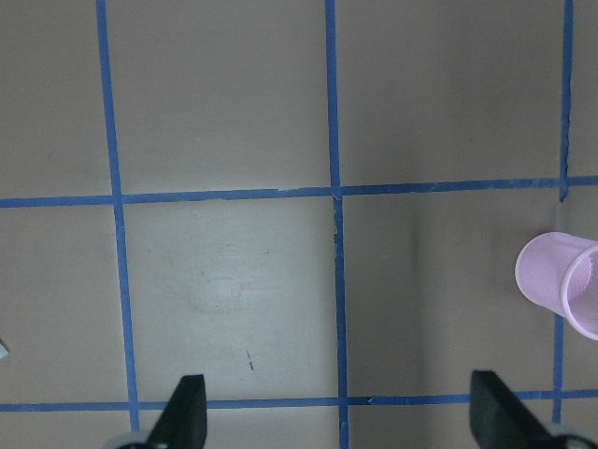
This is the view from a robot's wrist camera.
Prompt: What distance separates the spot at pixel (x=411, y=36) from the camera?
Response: 0.451 meters.

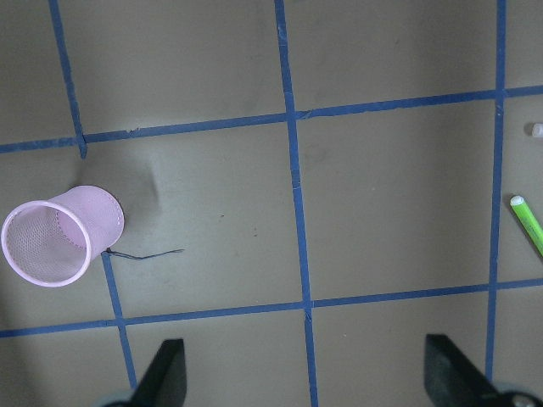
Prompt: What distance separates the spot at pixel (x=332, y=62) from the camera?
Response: 0.439 meters.

